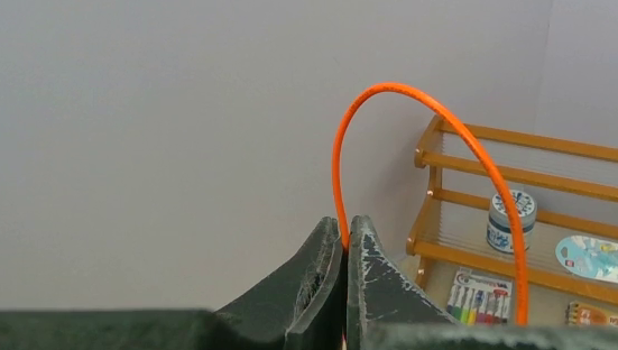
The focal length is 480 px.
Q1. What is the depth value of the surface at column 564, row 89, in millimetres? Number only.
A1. 813

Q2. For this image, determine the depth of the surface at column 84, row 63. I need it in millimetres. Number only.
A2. 492

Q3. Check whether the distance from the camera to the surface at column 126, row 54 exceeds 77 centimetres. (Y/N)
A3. N.

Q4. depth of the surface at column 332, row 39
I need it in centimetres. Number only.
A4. 59.5

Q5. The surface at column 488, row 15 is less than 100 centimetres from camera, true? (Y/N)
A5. Y.

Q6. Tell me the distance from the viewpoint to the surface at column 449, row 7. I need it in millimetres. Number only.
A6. 653

